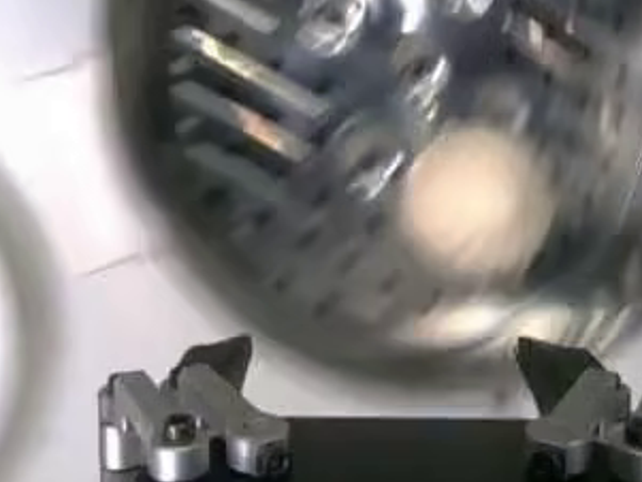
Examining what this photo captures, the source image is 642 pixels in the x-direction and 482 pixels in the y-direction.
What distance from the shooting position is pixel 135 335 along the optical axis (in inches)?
19.79

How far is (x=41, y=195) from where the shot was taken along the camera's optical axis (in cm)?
47.7

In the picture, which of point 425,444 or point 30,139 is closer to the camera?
point 425,444

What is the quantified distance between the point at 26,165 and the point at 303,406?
0.259m

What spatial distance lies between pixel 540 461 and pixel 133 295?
1.287ft

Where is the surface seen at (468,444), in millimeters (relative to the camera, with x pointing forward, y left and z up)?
(159, -33, -46)

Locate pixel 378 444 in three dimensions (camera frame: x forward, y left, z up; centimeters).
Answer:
(16.1, -1.3, -4.6)

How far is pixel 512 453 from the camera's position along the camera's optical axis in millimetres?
156

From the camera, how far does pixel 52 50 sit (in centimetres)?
46.9

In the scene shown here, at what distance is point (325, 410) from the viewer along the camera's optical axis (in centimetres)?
53.2

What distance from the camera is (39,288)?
1.577 feet

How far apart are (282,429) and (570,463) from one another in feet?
0.200

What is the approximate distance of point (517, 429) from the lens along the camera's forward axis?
164mm

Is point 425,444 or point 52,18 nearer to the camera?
point 425,444

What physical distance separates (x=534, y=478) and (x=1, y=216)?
1.367 feet

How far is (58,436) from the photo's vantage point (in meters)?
0.494

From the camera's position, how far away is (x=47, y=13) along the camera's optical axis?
466 millimetres

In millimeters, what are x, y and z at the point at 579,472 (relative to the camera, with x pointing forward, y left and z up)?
(149, -55, -49)

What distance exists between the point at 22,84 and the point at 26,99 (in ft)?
0.034
